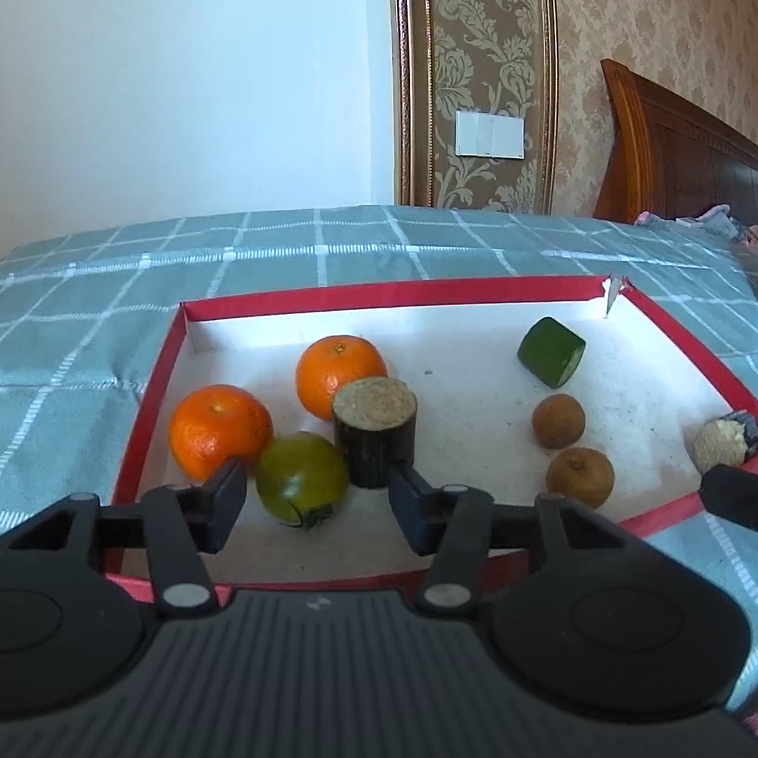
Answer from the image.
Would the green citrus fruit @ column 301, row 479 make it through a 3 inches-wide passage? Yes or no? Yes
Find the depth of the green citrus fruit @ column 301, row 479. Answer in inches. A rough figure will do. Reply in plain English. The camera is separated from the green citrus fruit @ column 301, row 479 by 6 inches.
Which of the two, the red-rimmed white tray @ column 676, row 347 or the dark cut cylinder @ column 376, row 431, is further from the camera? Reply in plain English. Of the red-rimmed white tray @ column 676, row 347 and the dark cut cylinder @ column 376, row 431, the camera is farther from the red-rimmed white tray.
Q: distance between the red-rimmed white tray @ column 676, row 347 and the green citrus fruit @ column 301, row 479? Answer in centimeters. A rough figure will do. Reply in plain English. From the red-rimmed white tray @ column 676, row 347 to the green citrus fruit @ column 301, row 479 it is 26 centimeters.
